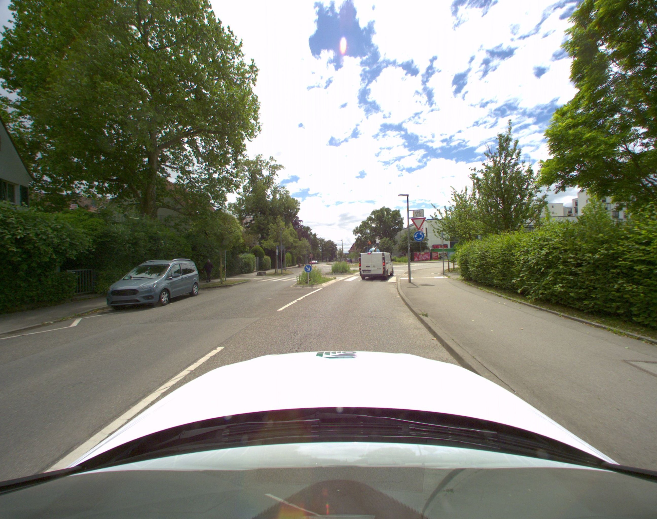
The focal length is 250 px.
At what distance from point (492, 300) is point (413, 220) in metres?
7.57

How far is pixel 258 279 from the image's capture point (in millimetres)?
21108

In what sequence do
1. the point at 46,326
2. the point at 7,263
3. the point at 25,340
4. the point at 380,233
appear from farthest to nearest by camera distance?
the point at 380,233, the point at 7,263, the point at 46,326, the point at 25,340

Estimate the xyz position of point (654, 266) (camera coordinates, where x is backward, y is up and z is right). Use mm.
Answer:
(-4056, -140, 5309)

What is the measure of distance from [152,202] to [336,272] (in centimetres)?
1613

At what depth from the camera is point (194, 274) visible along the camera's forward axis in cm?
1175

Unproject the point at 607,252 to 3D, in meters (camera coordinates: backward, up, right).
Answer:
(-4.72, 0.11, 5.27)

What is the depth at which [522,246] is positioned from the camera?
7635mm

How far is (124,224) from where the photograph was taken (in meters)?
12.6

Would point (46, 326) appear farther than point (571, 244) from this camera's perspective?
Yes

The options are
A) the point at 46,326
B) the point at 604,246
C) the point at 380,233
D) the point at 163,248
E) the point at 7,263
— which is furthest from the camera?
the point at 380,233

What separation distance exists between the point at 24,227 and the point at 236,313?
717cm

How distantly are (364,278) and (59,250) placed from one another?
591 inches

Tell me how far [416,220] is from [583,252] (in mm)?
9030

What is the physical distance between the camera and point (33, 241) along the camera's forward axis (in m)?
7.74

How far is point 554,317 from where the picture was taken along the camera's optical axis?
17.6 feet

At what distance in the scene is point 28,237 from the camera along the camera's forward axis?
7648 mm

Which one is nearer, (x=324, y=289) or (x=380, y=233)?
(x=324, y=289)

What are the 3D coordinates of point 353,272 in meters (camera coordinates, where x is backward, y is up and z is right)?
(-23.30, -1.37, 1.95)

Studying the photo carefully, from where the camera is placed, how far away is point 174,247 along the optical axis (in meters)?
15.3

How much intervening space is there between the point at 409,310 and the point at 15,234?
1196 cm

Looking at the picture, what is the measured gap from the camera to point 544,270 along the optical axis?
658 centimetres

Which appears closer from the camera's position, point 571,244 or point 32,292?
point 571,244
